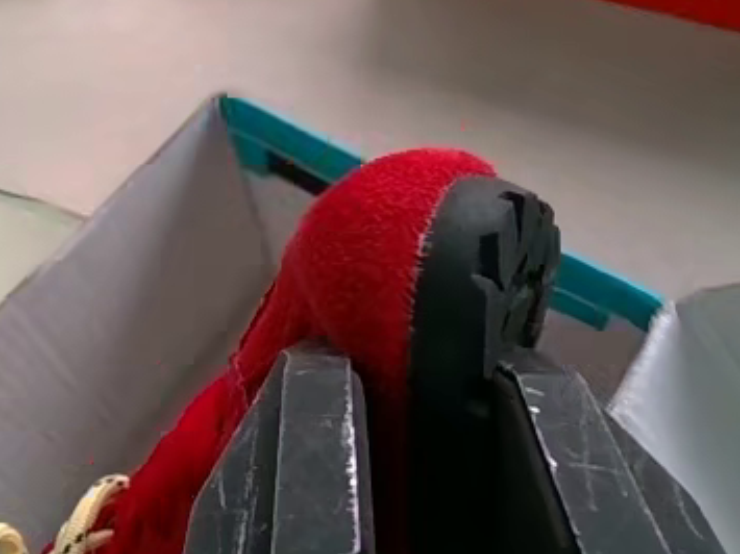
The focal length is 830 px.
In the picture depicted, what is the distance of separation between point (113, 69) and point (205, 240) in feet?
0.639

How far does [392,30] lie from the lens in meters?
0.402

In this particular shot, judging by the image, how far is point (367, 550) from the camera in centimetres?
6.0

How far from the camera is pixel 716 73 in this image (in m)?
0.361

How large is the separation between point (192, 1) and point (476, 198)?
381mm

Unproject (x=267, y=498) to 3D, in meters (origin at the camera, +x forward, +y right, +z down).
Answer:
(0.065, -0.008, 0.018)

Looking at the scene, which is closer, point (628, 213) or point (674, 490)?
point (674, 490)

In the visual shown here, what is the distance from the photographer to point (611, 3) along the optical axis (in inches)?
15.48

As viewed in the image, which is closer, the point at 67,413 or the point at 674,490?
the point at 674,490

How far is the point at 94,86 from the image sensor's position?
0.405 meters

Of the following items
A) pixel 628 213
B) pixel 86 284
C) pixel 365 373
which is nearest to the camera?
pixel 365 373

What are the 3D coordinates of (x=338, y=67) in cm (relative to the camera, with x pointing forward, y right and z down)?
(39.0, -1.5, -9.7)

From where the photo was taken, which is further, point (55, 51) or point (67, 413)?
point (55, 51)

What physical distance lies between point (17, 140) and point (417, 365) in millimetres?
359

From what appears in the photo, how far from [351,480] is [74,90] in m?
0.384

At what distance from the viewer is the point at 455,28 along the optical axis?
0.397 meters

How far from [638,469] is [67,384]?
7.95 inches

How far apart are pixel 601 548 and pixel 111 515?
0.298ft

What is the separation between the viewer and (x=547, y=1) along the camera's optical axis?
39.9 cm

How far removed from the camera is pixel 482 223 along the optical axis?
0.089m

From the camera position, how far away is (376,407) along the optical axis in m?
0.083

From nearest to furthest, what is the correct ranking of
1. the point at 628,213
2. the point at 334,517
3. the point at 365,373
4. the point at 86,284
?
the point at 334,517 < the point at 365,373 < the point at 86,284 < the point at 628,213

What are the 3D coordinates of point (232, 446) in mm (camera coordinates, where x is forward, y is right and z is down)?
(72, -12, 15)
